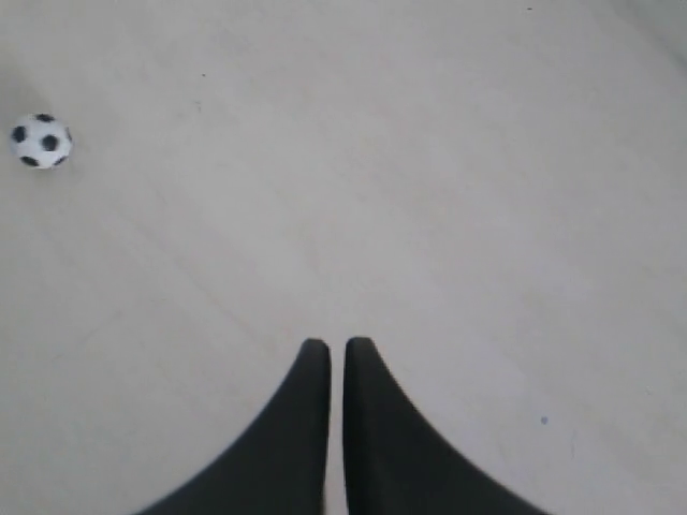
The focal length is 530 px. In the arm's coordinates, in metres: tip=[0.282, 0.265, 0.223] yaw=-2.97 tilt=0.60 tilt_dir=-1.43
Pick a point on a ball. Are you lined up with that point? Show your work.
Ball: at (41, 142)
Spot straight below the gripper: (324, 367)
Error right in the image ~ -0.198 m
Error up in the image ~ 0.148 m
Image right, in the arm's axes = (cos(yaw), sin(yaw)) = (cos(-2.97), sin(-2.97)) = (-0.985, -0.171)
Image up, in the arm's axes = (-sin(yaw), cos(yaw)) = (0.171, -0.985)
Move = error right * image right + error up * image up = -0.198 * (-0.985, -0.171) + 0.148 * (0.171, -0.985) = (0.220, -0.112) m
New position = tip + move = (0.282, 0.265) + (0.220, -0.112) = (0.502, 0.153) m
Distance to move = sqrt(0.220**2 + (-0.112)**2) = 0.247 m
Lined up (within 0.02 m)? 0.247 >= 0.02, so no
